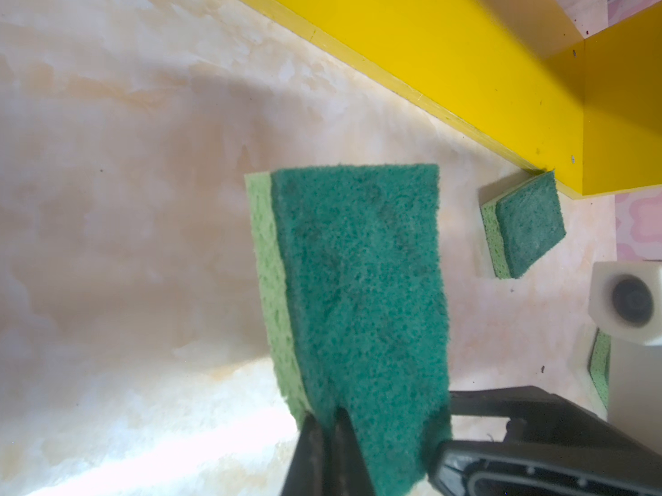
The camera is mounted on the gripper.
At what distance from the camera does the held green sponge at (361, 287) appear?
Answer: 10 centimetres
From where the camera is, is the spot at pixel (468, 27) the more distant one compared to the spot at pixel (395, 351)?
Answer: yes
Which sits closer to the camera, the spot at pixel (595, 202) or the spot at pixel (195, 219), in this frame?
Answer: the spot at pixel (195, 219)
Is it the case that the loose green sponge at (530, 221) lies farther from the camera than the spot at pixel (633, 475)?
Answer: yes
Estimate how far from the lens the spot at pixel (3, 186) is.
Answer: 11 centimetres
quick q: the spot at pixel (59, 24) under 6 centimetres from the cam?
Answer: no
